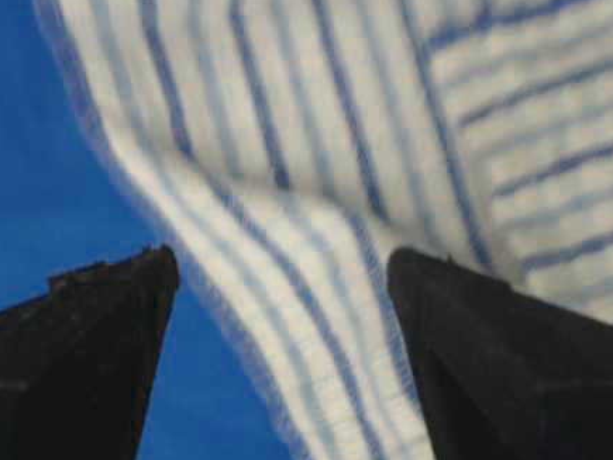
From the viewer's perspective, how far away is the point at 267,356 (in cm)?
27.9

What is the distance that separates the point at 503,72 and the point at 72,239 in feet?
0.474

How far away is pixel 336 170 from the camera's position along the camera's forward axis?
278mm

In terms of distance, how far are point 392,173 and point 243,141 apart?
0.047 metres

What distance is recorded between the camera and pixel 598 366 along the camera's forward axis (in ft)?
0.281

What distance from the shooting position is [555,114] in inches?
11.26

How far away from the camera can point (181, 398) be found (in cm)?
27.8

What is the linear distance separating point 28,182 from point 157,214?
0.041m

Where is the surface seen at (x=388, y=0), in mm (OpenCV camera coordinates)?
(25, -72, 282)

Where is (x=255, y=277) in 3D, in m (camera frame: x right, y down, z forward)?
(-0.016, 0.015, 0.278)

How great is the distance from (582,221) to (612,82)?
45mm

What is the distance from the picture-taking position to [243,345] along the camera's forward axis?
27.9cm

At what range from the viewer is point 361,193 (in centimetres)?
27.9

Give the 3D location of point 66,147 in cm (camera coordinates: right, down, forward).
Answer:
(-7.4, -2.6, 27.7)

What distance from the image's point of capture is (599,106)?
287 mm

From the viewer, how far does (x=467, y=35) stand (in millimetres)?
284

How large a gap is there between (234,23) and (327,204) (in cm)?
6.3

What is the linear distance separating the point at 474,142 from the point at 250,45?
0.075 m
